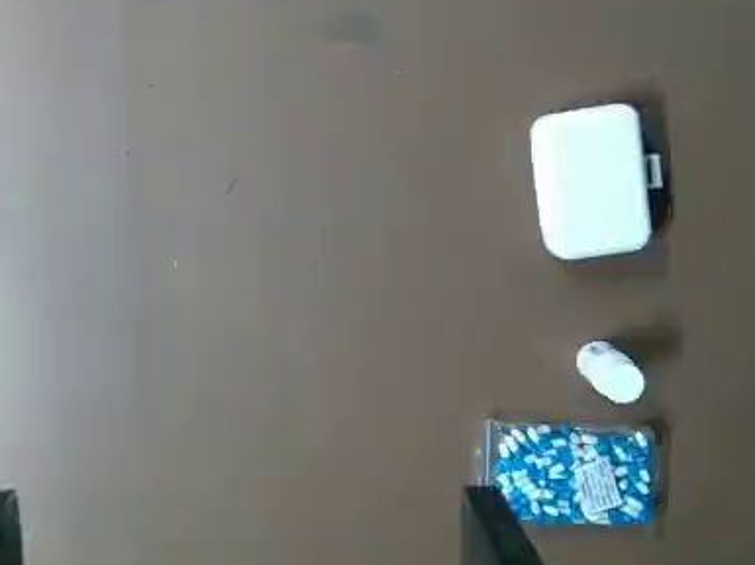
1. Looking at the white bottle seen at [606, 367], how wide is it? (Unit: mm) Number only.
34
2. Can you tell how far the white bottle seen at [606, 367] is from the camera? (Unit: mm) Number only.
557
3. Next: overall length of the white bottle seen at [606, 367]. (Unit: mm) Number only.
57
